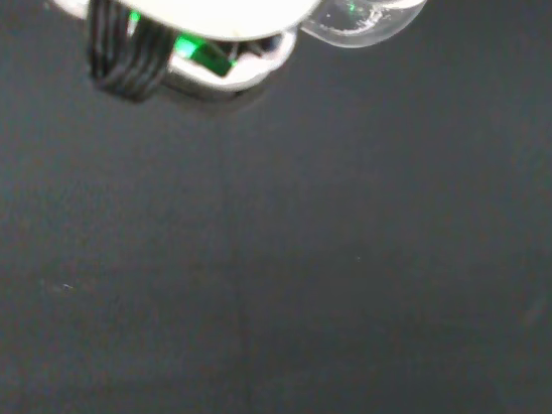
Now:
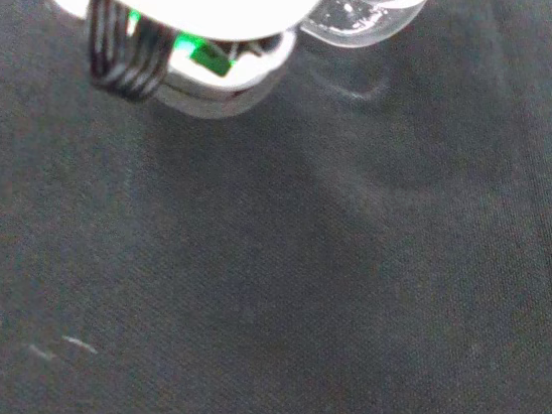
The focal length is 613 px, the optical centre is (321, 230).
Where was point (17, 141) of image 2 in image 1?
[45, 229]
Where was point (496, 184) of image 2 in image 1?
[218, 222]
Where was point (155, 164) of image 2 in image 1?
[90, 231]
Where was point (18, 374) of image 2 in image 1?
[54, 296]
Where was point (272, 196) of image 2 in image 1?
[131, 236]
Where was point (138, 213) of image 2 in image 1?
[86, 247]
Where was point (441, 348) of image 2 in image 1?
[192, 279]
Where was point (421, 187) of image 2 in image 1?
[188, 227]
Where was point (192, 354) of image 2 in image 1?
[106, 287]
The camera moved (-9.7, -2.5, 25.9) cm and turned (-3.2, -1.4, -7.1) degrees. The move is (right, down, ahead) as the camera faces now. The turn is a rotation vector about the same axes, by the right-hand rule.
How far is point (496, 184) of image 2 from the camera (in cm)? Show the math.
In image 1: (218, 222)
Lens distortion: small
With the camera's turn undone = (218, 222) rotated by (3.2, 1.4, 7.1) degrees = (237, 176)
Shift in x = 237 − 496 = -259 px
Pixels from centre = 237 − 321 = -84 px
Depth = (focal length × move right − pixels from centre × move ahead) ÷ shift = (613 × (-9.7) − (-84) × 25.9) ÷ (-259) = (-5946.1 − (-2175.6)) ÷ (-259) = -3770.5 ÷ (-259) = 14.6 cm
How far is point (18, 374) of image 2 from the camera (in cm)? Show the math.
In image 1: (54, 296)
Lens distortion: small
With the camera's turn undone = (54, 296) rotated by (3.2, 1.4, 7.1) degrees = (68, 229)
Shift in y = 229 − 374 = -145 px
Pixels from centre = 229 − 230 = -1 px
Depth = (focal length × move down − pixels from centre × move ahead) ÷ shift = (613 × (-2.5) − (-1) × 25.9) ÷ (-145) = (-1532.5 − (-25.9)) ÷ (-145) = -1506.6 ÷ (-145) = 10.4 cm
